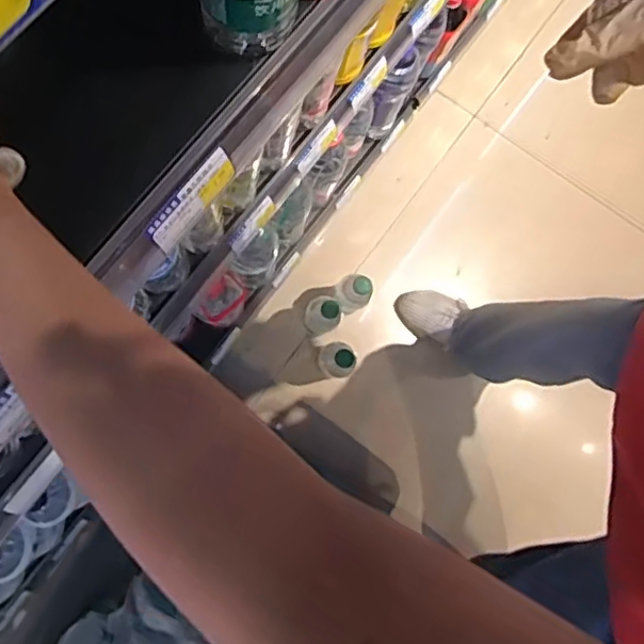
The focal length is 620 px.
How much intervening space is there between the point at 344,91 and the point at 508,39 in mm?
1053

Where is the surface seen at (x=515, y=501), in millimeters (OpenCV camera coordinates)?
(326, 292, 1244)

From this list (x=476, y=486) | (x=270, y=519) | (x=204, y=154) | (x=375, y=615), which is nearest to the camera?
(x=375, y=615)

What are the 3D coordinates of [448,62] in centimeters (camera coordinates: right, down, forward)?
(25.0, -52.6, 119.6)

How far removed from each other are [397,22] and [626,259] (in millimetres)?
786

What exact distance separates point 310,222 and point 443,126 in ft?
1.356

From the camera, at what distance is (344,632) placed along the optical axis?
0.208 metres

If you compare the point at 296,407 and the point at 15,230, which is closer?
the point at 15,230

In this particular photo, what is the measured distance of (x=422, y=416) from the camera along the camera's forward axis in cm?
127.8

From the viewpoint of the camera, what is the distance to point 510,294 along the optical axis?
1308 mm

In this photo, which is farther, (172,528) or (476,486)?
(476,486)

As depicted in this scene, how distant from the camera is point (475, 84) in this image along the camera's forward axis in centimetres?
146.2

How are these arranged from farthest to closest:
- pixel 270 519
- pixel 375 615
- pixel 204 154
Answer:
pixel 204 154, pixel 270 519, pixel 375 615

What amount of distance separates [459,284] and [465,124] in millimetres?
346

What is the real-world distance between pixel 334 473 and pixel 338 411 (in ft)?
0.377

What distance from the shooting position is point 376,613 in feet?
0.692

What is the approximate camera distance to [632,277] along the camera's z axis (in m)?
1.303

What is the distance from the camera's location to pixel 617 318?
803 millimetres

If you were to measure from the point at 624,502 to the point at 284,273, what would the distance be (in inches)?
24.50

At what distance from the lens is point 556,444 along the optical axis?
1.255m

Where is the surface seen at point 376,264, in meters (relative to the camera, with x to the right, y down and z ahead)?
(0.103, -0.129, 1.281)

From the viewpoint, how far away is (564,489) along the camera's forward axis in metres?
1.239

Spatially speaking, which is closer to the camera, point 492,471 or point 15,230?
point 15,230
